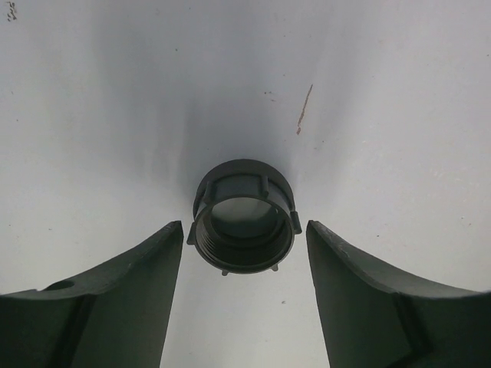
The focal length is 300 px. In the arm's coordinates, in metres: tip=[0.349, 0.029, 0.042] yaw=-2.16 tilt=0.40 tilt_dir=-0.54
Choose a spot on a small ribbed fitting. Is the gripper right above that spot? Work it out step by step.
Small ribbed fitting: pixel (243, 225)
Spot straight below the gripper: (245, 200)
Offset right in the picture ~ -0.001 m
Offset up in the picture ~ -0.016 m
Picture right, in the arm's axes = (cos(yaw), sin(yaw)) = (cos(-2.16), sin(-2.16)) = (-0.556, -0.831)
Picture up, in the arm's axes = (-sin(yaw), cos(yaw)) = (0.831, -0.556)
Move = offset right * picture right + offset up * picture up = -0.001 * (-0.556, -0.831) + (-0.016) * (0.831, -0.556) = (-0.013, 0.010) m
Target = tip + move = (0.349, 0.029) + (-0.013, 0.010) = (0.336, 0.039) m
Distance to move = sqrt((-0.013)**2 + 0.010**2) = 0.016 m
Lined up (within 0.02 m)? 0.016 < 0.02, so yes
